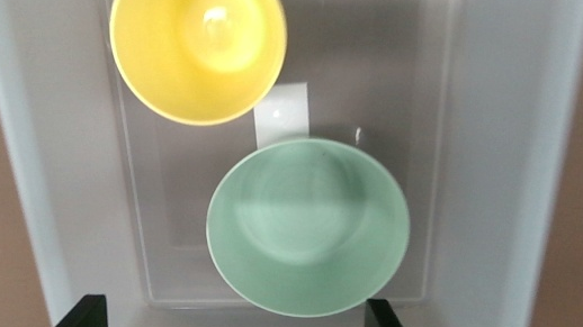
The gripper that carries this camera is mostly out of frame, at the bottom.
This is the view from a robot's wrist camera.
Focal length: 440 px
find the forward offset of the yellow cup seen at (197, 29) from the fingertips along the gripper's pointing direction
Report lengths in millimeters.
114 millimeters
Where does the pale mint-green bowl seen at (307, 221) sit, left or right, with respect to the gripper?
right
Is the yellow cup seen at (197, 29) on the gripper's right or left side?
left
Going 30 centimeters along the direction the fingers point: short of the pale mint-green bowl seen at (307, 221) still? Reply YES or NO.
NO
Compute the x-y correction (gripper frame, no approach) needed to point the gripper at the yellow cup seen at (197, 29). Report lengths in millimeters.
left: 31 millimeters / up: 132 millimeters
